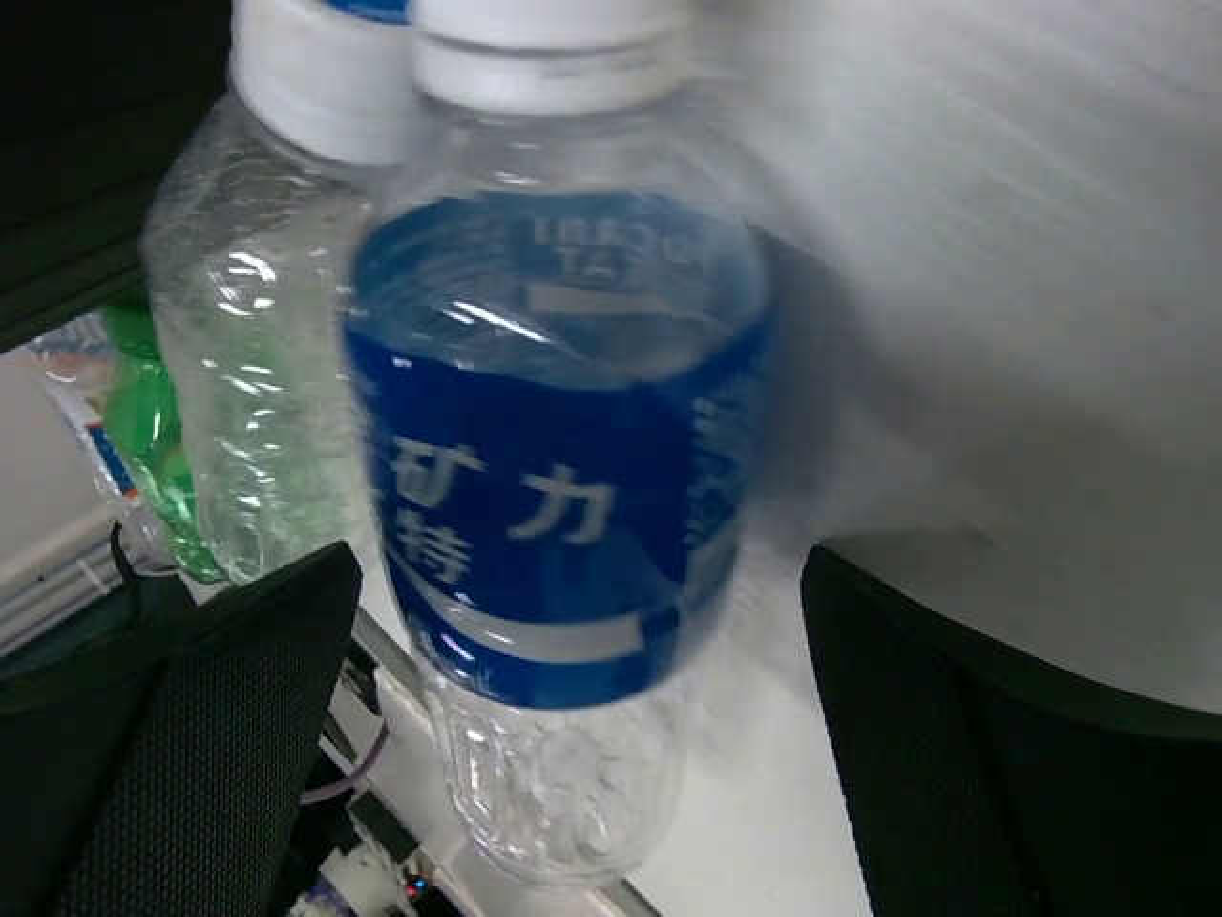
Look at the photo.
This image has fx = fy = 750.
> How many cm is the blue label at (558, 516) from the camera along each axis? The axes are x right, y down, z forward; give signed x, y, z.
[-0.7, 0.6, 10.1]
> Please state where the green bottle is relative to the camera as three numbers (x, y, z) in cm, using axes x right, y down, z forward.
[-17.2, -1.6, 27.1]
